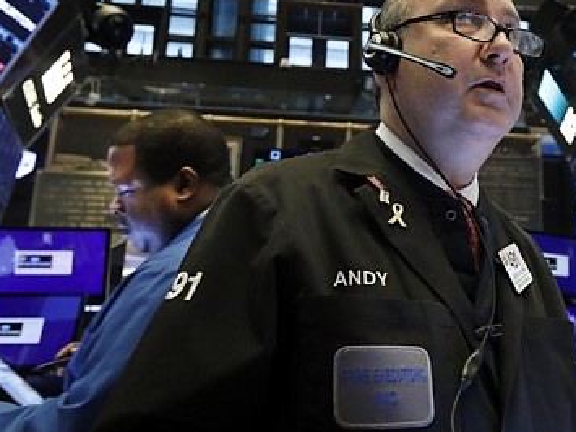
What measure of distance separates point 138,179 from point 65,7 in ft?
9.42

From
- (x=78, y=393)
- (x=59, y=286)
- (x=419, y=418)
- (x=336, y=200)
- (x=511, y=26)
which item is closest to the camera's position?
(x=419, y=418)

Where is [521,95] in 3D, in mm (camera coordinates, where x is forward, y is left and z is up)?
(1108, -426, 222)

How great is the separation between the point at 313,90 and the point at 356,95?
0.80 metres

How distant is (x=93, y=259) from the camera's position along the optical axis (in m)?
3.96

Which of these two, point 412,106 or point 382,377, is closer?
point 382,377

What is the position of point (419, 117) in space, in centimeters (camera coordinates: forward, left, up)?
(103, -22, 16)

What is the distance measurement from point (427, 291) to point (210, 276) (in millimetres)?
282

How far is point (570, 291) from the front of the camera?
146 inches

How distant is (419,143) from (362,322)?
0.39 metres

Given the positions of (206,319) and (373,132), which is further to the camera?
(373,132)

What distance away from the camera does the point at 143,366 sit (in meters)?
0.73

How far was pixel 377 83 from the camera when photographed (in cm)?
116

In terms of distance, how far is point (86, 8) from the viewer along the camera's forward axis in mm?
5101

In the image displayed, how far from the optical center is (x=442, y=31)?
106 centimetres

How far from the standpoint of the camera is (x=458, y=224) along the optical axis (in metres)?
0.98

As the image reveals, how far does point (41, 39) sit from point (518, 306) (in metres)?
3.89

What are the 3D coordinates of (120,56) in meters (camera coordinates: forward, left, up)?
(7.75, 1.80, 1.78)

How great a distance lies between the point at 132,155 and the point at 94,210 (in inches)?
185

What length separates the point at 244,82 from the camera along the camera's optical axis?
26.6 ft

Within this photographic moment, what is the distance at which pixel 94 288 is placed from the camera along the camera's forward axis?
393 cm

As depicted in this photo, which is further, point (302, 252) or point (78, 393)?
point (78, 393)

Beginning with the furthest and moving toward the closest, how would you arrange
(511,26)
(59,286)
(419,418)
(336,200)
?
(59,286)
(511,26)
(336,200)
(419,418)
